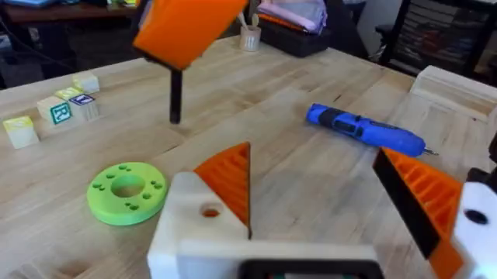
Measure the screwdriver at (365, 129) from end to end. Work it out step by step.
True span ≈ 25.9 cm
Edges: (307, 112), (435, 151)
Apparent span = √((435 - 307)² + (151 - 112)²) = 134 px
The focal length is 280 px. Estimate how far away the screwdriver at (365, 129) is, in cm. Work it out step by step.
Distance from the camera = focal length × true span / apparent span = 280 × 25.9 / 134 = 54.1 cm
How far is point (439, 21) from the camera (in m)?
1.493
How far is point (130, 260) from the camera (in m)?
0.294
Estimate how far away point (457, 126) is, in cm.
64.1
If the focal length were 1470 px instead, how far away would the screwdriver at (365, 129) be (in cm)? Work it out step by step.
Distance from the camera = focal length × true span / apparent span = 1470 × 25.9 / 134 = 284.1 cm
